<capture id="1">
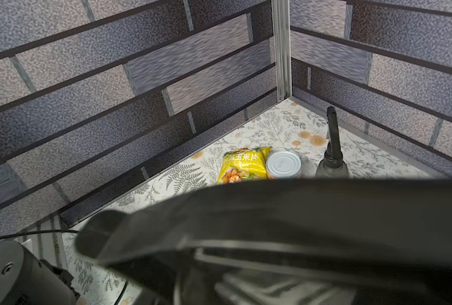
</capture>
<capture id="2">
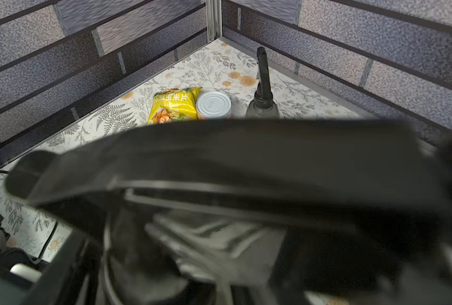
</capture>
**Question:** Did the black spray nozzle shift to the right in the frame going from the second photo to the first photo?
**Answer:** yes

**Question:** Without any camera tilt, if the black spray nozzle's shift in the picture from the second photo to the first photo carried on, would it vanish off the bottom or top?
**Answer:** bottom

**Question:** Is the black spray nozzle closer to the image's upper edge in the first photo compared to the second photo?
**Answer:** no

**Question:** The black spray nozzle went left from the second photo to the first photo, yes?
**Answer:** no

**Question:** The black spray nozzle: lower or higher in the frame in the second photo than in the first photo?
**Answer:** higher

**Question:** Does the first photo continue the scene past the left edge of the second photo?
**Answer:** yes

